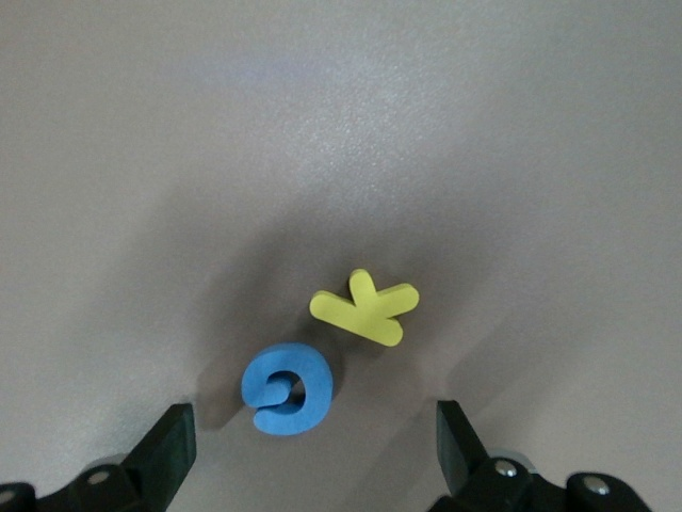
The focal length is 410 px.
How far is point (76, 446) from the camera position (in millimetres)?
151

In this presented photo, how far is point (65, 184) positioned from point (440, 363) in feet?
0.477

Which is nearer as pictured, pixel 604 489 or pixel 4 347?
pixel 604 489

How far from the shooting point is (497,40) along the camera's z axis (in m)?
0.137

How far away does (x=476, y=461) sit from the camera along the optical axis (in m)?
0.113

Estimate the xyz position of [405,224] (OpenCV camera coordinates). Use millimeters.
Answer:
(21, -11, 143)

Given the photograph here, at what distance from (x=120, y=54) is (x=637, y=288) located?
19.6 centimetres

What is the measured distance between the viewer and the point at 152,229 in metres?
0.142

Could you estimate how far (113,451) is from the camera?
15.1cm

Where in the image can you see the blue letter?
(286, 388)

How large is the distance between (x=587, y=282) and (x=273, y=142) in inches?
4.76

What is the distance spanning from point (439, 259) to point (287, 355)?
6.3 centimetres

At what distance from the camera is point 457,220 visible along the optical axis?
0.469ft

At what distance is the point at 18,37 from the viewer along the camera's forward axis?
135mm

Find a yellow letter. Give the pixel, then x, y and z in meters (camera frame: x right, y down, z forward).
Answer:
(367,305), at (0.008, 0.016, 0.140)

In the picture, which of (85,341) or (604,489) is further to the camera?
(85,341)

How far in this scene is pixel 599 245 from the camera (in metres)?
0.145

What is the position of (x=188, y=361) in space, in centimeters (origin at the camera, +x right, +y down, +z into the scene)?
(-5.6, 3.7, 14.8)
